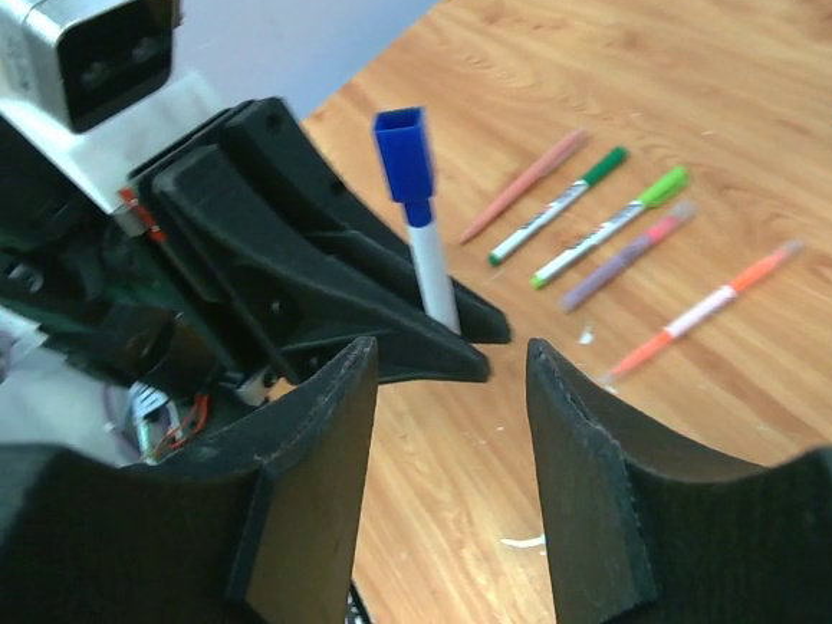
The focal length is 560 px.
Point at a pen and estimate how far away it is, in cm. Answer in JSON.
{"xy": [676, 179], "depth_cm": 41.1}
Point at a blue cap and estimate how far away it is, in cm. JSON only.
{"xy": [400, 141], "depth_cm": 14.4}
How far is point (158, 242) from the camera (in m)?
0.19
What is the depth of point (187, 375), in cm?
48.0
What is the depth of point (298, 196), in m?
0.20
